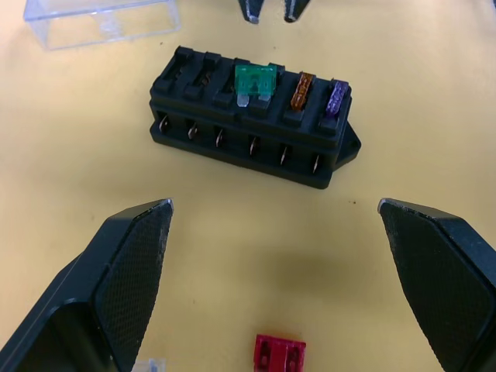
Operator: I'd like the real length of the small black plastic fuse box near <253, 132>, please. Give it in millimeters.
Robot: Approximately 102 mm.
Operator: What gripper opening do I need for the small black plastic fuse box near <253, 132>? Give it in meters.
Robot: Just about 0.048 m.
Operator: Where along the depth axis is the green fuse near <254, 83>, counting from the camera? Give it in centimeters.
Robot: About 13.2 cm.
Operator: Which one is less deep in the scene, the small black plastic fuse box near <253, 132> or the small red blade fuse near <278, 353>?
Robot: Closer: the small red blade fuse
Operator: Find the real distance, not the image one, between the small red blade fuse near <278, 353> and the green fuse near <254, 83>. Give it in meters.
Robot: roughly 0.107 m
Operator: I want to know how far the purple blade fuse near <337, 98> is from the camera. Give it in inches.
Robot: Somewhere near 5.0 in.
